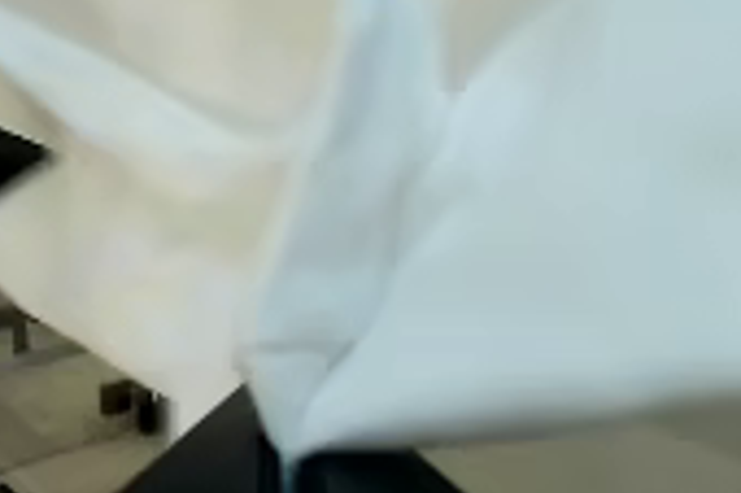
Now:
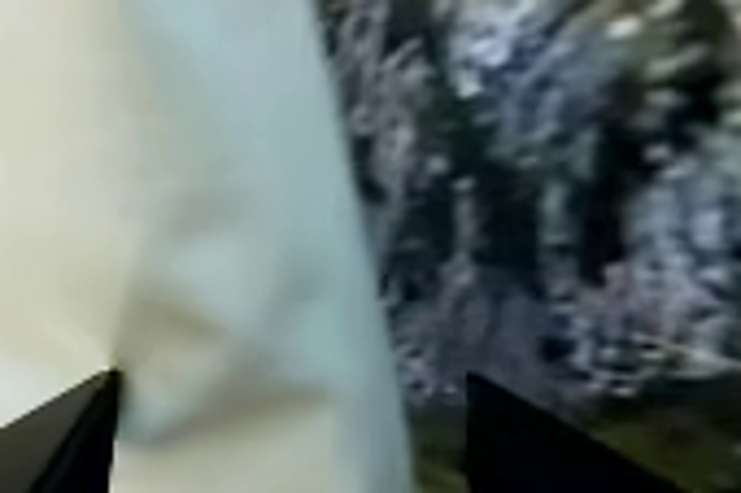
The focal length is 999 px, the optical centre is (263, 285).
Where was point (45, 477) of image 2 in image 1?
on the gripper
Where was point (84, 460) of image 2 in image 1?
on the gripper
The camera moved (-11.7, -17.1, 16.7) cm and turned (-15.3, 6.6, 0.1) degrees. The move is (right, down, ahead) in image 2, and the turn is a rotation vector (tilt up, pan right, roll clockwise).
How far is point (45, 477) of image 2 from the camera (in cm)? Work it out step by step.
Match in image 1: it moves with the camera, so can't triangulate
Depth by eye ≈ 12.9 cm
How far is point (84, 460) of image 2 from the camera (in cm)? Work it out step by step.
Match in image 1: it moves with the camera, so can't triangulate
Depth by eye ≈ 14.5 cm
